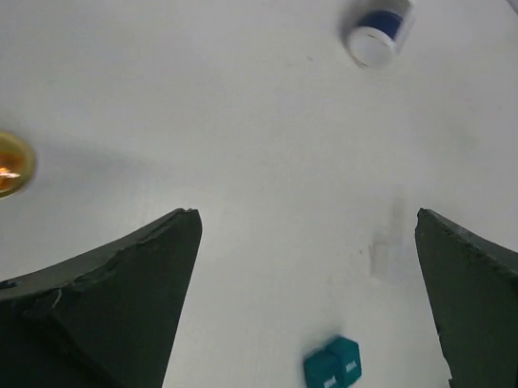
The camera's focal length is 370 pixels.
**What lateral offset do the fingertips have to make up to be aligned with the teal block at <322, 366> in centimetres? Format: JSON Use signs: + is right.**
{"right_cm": 1.6}

